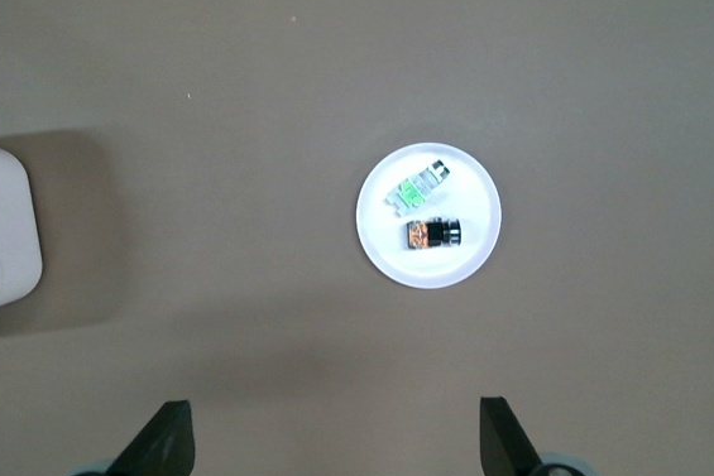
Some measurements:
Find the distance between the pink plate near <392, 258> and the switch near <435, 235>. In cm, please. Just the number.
6.6
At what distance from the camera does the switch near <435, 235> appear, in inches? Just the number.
24.2
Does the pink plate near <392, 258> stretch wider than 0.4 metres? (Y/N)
N
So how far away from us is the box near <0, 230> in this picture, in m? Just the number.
0.545
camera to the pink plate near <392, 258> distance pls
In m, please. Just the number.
0.641
